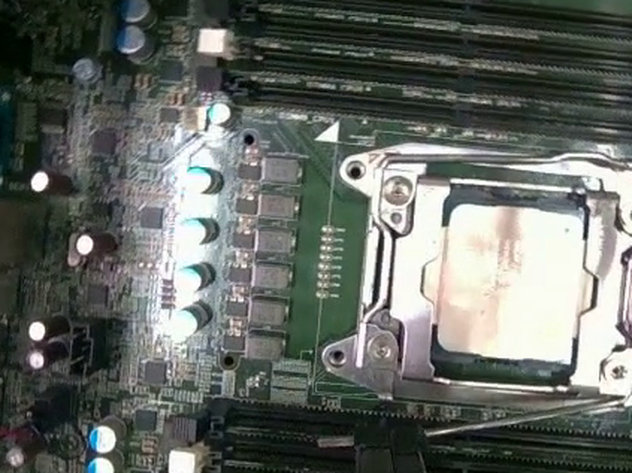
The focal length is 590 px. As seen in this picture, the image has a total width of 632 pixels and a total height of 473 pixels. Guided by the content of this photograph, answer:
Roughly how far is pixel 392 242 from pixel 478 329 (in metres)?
0.036

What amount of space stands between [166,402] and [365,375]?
6.1 centimetres

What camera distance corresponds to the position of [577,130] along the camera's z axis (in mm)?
172

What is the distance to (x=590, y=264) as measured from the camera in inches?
6.61

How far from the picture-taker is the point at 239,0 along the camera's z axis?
167 mm

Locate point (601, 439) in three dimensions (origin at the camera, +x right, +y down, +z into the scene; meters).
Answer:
(0.087, 0.062, 0.175)

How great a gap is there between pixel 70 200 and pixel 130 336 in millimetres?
45

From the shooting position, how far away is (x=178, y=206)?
0.181m

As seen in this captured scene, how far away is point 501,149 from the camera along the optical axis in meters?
0.173

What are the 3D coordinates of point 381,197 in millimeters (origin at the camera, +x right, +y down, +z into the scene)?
(20, -12, 174)

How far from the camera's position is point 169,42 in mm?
179

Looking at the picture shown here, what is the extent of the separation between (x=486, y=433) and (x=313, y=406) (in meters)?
0.053

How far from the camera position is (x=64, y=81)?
7.14 inches

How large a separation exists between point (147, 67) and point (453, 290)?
0.113 metres

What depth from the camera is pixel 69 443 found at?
0.612 ft

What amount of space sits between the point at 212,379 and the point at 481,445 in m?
0.084

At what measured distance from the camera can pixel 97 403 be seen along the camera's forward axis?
0.609 ft

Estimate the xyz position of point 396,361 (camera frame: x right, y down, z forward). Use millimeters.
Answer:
(24, 37, 174)
